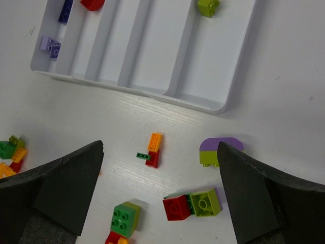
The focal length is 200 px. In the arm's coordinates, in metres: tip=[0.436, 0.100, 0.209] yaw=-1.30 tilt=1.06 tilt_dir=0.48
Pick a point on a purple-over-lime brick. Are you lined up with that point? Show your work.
Purple-over-lime brick: at (208, 147)
Going straight down, the gripper lands at: (202, 148)
Offset right in the picture ≈ 0.011 m
Offset up in the picture ≈ 0.002 m
Picture right, in the arm's axes = (cos(yaw), sin(yaw)) = (cos(-1.30), sin(-1.30)) = (0.267, -0.964)
Picture up, in the arm's axes = (-sin(yaw), cos(yaw)) = (0.964, 0.267)
Move = offset right × picture right + offset up × picture up = 0.011 × (0.267, -0.964) + 0.002 × (0.964, 0.267) = (0.005, -0.010) m
Goal = tip + move = (0.436, 0.100) + (0.005, -0.010) = (0.441, 0.090) m
Distance to move = √(0.005² + (-0.010)²) = 0.011 m
Lined up (within 0.02 m)? 0.011 < 0.02, so yes
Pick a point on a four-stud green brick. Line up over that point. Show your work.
Four-stud green brick: at (126, 218)
Going straight down, the gripper lands at: (202, 148)
Offset right in the picture ≈ -0.123 m
Offset up in the picture ≈ -0.112 m
Picture right, in the arm's axes = (cos(yaw), sin(yaw)) = (cos(-1.30), sin(-1.30)) = (0.267, -0.964)
Picture up, in the arm's axes = (-sin(yaw), cos(yaw)) = (0.964, 0.267)
Move = offset right × picture right + offset up × picture up = -0.123 × (0.267, -0.964) + (-0.112) × (0.964, 0.267) = (-0.141, 0.089) m
Goal = tip + move = (0.436, 0.100) + (-0.141, 0.089) = (0.295, 0.189) m
Distance to move = √((-0.141)² + 0.089²) = 0.167 m
Already lined up (within 0.02 m)? 0.167 ≥ 0.02, so no
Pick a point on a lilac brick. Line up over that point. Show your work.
Lilac brick: at (51, 44)
Going straight down, the gripper lands at: (202, 148)
Offset right in the picture ≈ -0.336 m
Offset up in the picture ≈ 0.233 m
Picture right, in the arm's axes = (cos(yaw), sin(yaw)) = (cos(-1.30), sin(-1.30)) = (0.267, -0.964)
Picture up, in the arm's axes = (-sin(yaw), cos(yaw)) = (0.964, 0.267)
Move = offset right × picture right + offset up × picture up = -0.336 × (0.267, -0.964) + 0.233 × (0.964, 0.267) = (0.135, 0.386) m
Goal = tip + move = (0.436, 0.100) + (0.135, 0.386) = (0.571, 0.486) m
Distance to move = √(0.135² + 0.386²) = 0.409 m
Already lined up (within 0.02 m)? 0.409 ≥ 0.02, so no
